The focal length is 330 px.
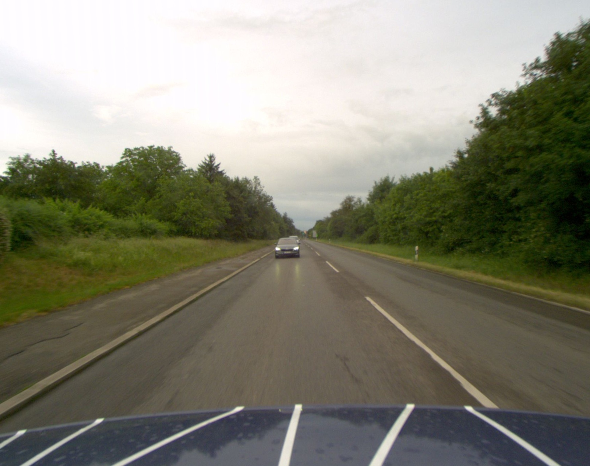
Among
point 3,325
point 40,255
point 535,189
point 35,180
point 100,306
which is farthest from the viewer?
point 35,180

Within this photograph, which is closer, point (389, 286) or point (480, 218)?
point (389, 286)

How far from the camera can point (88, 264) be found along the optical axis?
1253cm

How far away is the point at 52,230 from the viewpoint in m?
14.5

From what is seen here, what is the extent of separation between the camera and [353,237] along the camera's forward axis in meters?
63.2

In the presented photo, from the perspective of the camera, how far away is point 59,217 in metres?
15.3

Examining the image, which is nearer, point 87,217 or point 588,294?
point 588,294

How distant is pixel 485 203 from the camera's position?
18336mm

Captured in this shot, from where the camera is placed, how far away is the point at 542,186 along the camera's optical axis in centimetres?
1156

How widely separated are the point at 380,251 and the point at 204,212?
17641 mm

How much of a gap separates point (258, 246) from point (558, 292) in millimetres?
31351

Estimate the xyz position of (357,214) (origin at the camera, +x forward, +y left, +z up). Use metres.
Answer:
(59.92, -11.36, 3.28)

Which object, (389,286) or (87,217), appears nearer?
(389,286)

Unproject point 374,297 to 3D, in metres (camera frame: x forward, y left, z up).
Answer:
(8.90, -2.16, -1.75)

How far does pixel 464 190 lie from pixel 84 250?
65.5ft

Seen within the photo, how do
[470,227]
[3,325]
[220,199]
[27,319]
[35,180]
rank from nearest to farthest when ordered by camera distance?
1. [3,325]
2. [27,319]
3. [470,227]
4. [35,180]
5. [220,199]

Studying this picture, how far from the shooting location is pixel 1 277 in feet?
30.4

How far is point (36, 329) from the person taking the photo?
580 centimetres

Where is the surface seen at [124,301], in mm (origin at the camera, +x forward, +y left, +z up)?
(8299, 4242, -1715)

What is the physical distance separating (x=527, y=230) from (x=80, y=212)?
2277 centimetres

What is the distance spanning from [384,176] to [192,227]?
1623 inches

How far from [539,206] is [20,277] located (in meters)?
16.9

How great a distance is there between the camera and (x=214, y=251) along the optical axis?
90.5 feet
